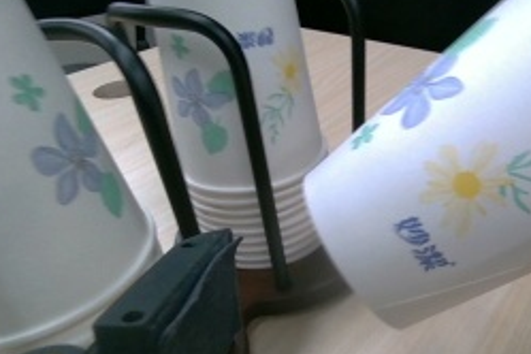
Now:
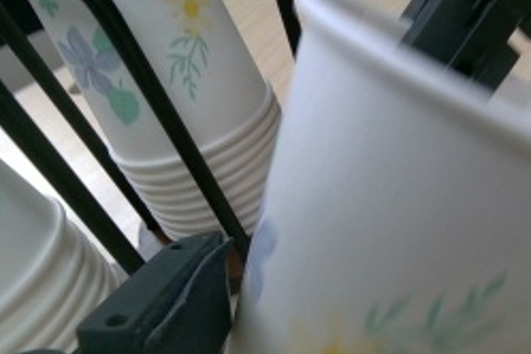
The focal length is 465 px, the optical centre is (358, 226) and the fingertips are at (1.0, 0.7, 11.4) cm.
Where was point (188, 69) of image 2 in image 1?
[276, 119]
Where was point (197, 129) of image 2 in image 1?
[269, 168]
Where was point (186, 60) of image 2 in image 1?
[276, 112]
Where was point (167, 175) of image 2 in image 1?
[230, 202]
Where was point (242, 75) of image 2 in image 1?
[309, 132]
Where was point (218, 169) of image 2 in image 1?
[276, 204]
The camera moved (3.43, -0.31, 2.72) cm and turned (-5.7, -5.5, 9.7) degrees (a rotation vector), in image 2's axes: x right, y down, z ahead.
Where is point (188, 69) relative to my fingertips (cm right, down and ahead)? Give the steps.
Match in image 1: (276, 119)
Lens distortion: small
With the camera's turn undone = (276, 119) rotated by (5.7, 5.5, -9.7) degrees = (299, 83)
Disparity in x = 299 - 188 = 111 px
Pixels from centre = 299 - 358 = -59 px
Depth = (focal length × move right - pixels from centre × move ahead) / disparity = (465 × 3.43 - (-59) × 2.72) / 111 = (1594.95 - (-160.48)) / 111 = 1755.43 / 111 = 15.8 cm
Right of the camera = (x - centre x) × depth / focal length = (188 - 358) × 15.8 / 465 = -5.8 cm
Down from the camera = (y - centre y) × depth / focal length = (69 - 226) × 15.8 / 465 = -5.3 cm
From the fingertips = (right, down, depth) - fingertips = (-5.8, -5.3, 15.8) - (1.0, 0.7, 11.4) = (-6.8, -6.0, 4.4) cm
If I closed now, would that point be between the fingertips? no
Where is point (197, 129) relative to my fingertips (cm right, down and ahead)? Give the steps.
Match in image 1: (269, 168)
Lens distortion: small
With the camera's turn undone = (269, 168) rotated by (5.7, 5.5, -9.7) degrees = (301, 134)
Disparity in x = 301 - 197 = 104 px
Pixels from centre = 301 - 358 = -57 px
Depth = (focal length × move right - pixels from centre × move ahead) / disparity = (465 × 3.43 - (-57) × 2.72) / 104 = (1594.95 - (-155.04)) / 104 = 1749.99 / 104 = 16.8 cm
Right of the camera = (x - centre x) × depth / focal length = (197 - 358) × 16.8 / 465 = -5.8 cm
Down from the camera = (y - centre y) × depth / focal length = (129 - 226) × 16.8 / 465 = -3.5 cm
From the fingertips = (right, down, depth) - fingertips = (-5.8, -3.5, 16.8) - (1.0, 0.7, 11.4) = (-6.8, -4.2, 5.4) cm
If I closed now, would that point be between the fingertips? no
